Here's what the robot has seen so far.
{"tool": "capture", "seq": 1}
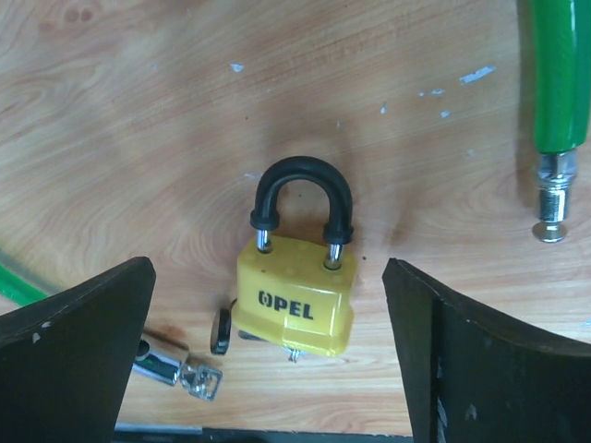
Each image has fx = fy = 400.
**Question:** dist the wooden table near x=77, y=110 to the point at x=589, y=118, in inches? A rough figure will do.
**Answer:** about 7in

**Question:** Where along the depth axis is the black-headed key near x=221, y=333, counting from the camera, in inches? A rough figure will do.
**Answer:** about 8in

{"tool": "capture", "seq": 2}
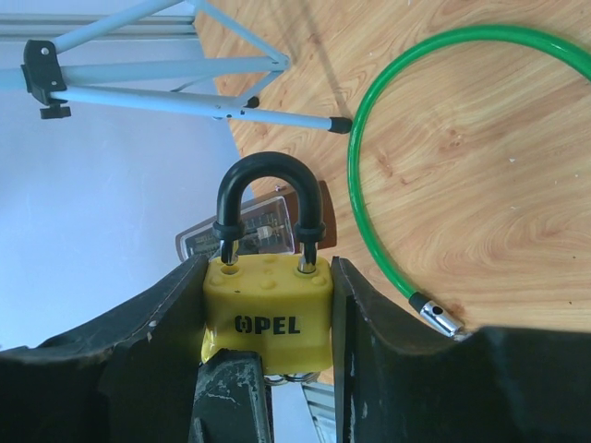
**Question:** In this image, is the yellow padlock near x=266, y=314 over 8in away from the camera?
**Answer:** no

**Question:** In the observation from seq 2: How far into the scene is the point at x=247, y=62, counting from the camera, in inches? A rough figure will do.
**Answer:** about 19in

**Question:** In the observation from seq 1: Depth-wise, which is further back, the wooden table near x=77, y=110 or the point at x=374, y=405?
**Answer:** the point at x=374, y=405

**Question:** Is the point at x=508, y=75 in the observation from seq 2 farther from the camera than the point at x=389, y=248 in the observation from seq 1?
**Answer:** yes

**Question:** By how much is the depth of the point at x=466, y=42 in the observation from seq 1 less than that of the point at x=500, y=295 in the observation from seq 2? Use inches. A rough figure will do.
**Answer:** 10in

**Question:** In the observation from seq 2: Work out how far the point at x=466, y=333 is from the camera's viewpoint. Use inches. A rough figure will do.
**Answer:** about 16in

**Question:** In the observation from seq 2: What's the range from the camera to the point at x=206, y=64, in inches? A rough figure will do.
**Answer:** about 18in

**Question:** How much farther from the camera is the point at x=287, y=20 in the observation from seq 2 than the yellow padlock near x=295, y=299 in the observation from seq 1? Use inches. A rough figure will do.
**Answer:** 15in

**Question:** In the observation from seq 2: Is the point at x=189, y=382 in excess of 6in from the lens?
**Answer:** no

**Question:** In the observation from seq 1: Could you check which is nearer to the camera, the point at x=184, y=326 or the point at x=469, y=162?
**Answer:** the point at x=469, y=162

